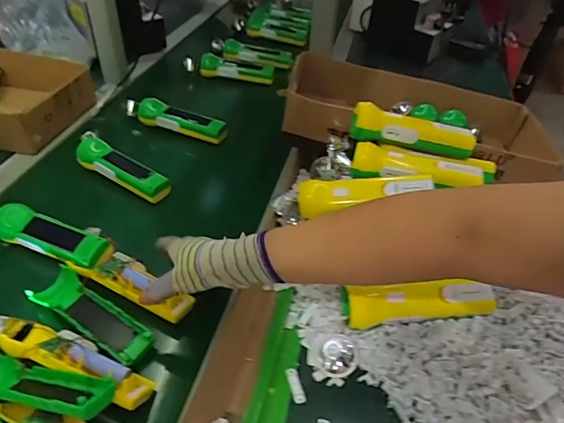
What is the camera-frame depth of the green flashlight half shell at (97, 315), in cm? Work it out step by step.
Opposite edges: (27, 289), (135, 363)
Physical size across the view ≈ 14.9 cm
Size in the image = √((135 - 27)² + (363 - 289)²) = 131 px
Focal length ≈ 440 px
Distance = focal length × physical size / size in the image = 440 × 14.9 / 131 = 50.0 cm
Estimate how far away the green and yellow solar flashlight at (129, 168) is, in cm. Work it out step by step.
Opposite edges: (78, 143), (166, 196)
Physical size across the view ≈ 16.5 cm
Size in the image = √((166 - 78)² + (196 - 143)²) = 103 px
Distance = focal length × physical size / size in the image = 440 × 16.5 / 103 = 70.5 cm
